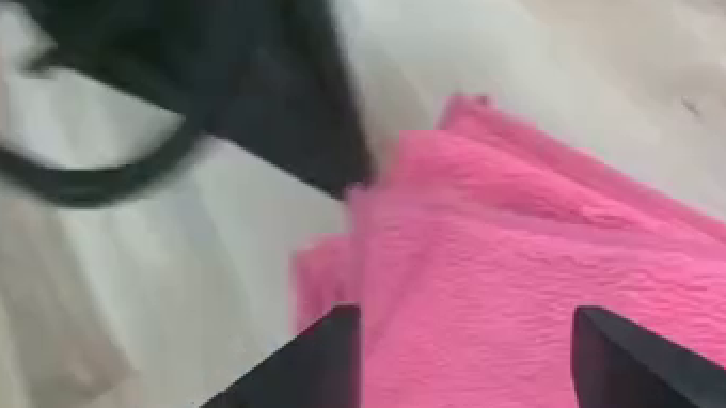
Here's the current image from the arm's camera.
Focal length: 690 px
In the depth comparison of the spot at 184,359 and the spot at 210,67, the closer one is the spot at 210,67.
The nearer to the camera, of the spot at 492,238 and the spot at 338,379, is the spot at 338,379.
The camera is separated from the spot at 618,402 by 8.6 centimeters.
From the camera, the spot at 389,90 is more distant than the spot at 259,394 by 17.9 centimeters.
